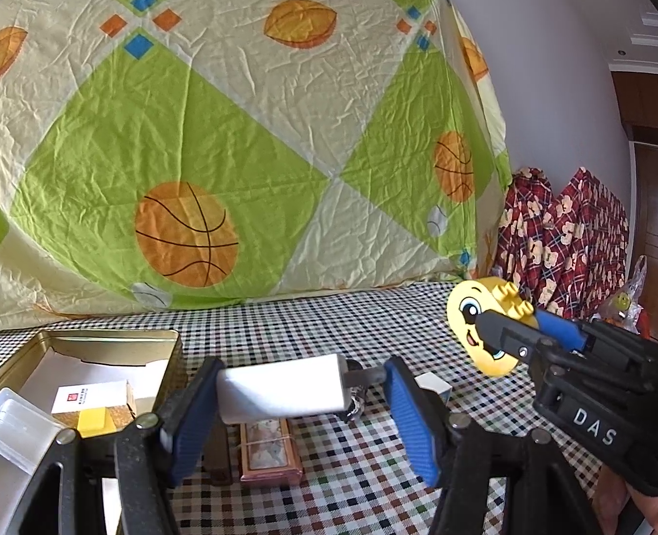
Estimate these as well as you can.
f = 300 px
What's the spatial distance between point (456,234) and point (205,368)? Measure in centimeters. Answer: 63.6
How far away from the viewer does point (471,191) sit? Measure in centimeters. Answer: 61.9
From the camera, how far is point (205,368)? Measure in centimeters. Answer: 9.8
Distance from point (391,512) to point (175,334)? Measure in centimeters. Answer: 25.3
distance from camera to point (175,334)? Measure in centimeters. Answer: 26.9
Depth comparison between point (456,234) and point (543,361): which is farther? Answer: point (456,234)
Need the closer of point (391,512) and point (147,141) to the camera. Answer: point (391,512)
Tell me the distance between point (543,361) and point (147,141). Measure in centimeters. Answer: 47.1
